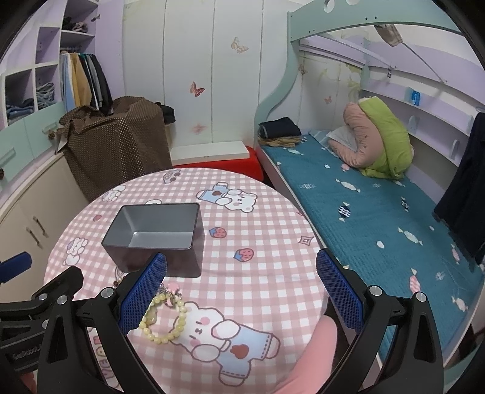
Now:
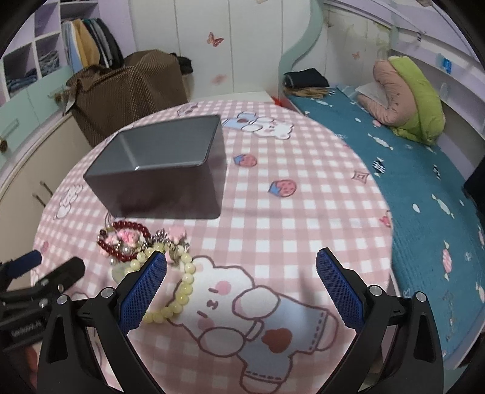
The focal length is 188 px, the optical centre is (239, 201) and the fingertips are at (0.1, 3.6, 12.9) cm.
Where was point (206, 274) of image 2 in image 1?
[194, 312]
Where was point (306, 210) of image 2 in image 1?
[260, 270]
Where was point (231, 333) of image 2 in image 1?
[211, 347]
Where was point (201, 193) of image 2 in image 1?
[187, 260]
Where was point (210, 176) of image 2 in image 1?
[193, 247]
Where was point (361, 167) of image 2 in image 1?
[308, 232]
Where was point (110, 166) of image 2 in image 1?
[118, 235]
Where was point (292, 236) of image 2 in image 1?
[249, 288]
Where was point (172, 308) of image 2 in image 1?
[173, 334]
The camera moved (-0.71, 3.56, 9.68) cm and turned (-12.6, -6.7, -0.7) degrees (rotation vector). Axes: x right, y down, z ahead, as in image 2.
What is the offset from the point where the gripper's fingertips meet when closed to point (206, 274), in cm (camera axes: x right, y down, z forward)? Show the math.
Same point in image 1: (194, 312)
Lens distortion: too large to triangulate
Depth by eye ~ 15.0 cm
Right of the camera ~ -2.7 cm
Down from the camera ~ 6.2 cm
Offset = (right, down, depth) - fingertips = (-2.7, 6.2, 15.0) - (0.1, 3.6, 12.9) = (-2.8, 2.6, 2.1) cm
Is that point where the fingertips would close? no
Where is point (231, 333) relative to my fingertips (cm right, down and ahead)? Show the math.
Same point in image 1: (211, 347)
Lens distortion: too large to triangulate
Depth by eye ~ 11.6 cm
Right of the camera ~ -0.6 cm
Down from the camera ~ 9.9 cm
Offset = (right, down, depth) - fingertips = (-0.6, 9.9, 11.6) - (0.1, 3.6, 12.9) = (-0.7, 6.3, -1.3) cm
Is that point where the fingertips would close? no
